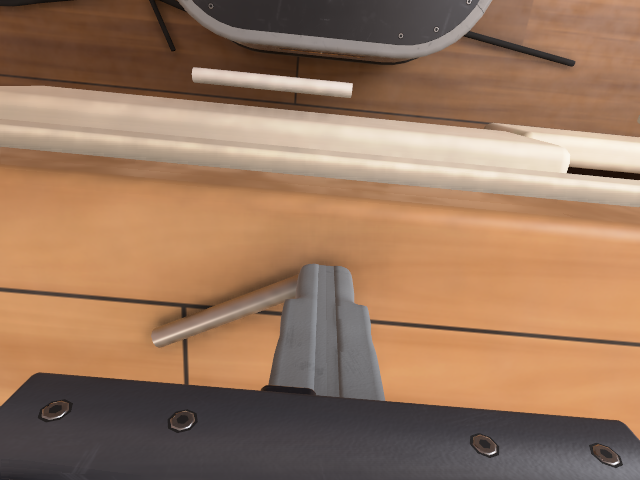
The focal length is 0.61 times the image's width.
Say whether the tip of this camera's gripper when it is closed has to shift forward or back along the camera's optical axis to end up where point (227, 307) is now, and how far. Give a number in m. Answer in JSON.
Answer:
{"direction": "forward", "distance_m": 0.022}

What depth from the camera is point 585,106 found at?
83.8cm

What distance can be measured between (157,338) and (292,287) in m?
0.071

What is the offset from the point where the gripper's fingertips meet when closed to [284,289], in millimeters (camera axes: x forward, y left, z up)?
(17, 18, -3)

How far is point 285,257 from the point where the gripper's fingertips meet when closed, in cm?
3.0

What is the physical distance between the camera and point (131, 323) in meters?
0.198

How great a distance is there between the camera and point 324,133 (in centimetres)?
39.8

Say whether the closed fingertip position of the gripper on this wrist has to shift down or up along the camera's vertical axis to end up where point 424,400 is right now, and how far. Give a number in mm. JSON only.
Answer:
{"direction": "down", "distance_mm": 67}

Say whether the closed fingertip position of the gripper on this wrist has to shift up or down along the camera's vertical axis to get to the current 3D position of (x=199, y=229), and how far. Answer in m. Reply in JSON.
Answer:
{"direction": "up", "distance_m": 0.024}

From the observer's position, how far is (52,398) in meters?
0.068

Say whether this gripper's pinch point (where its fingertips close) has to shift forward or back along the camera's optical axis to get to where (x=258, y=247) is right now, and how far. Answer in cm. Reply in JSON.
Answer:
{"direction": "forward", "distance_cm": 2.0}

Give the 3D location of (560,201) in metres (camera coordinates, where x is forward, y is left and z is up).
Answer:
(0.212, -0.128, 0.020)

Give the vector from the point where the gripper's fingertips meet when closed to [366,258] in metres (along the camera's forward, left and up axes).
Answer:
(0.021, -0.020, 0.011)

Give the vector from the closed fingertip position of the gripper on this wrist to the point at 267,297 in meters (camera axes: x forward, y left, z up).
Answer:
(0.018, 0.025, -0.007)

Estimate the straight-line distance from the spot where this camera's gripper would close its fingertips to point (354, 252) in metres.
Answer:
0.028

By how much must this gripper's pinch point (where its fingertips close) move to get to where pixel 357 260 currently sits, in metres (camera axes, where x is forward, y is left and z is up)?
(0.022, -0.016, 0.010)

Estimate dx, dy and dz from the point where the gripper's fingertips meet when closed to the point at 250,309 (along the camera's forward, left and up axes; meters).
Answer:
(0.020, 0.033, -0.013)

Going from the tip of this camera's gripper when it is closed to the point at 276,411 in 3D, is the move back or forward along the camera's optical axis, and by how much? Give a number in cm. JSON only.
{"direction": "back", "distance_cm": 9.3}
